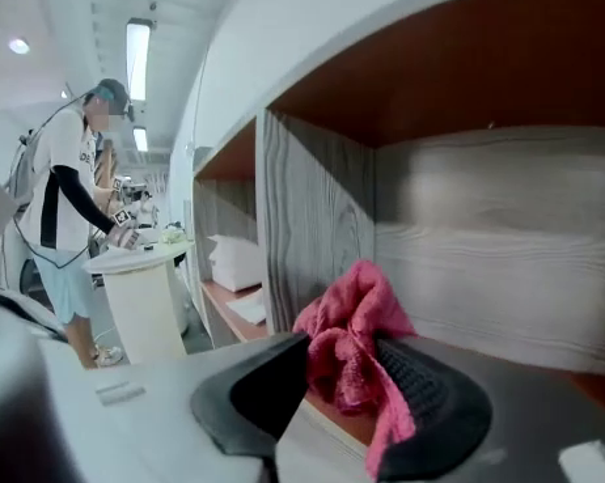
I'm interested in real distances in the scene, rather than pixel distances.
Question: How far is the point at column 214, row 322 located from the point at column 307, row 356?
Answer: 388 mm

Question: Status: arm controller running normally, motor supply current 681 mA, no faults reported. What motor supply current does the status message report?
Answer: 681 mA

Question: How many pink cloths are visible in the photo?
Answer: There is one pink cloth.

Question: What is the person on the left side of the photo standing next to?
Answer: The person is standing next to a pale table or stand.

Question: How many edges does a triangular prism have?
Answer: Nine edges

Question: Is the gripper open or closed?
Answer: The gripper is closed on the item that it is holding.

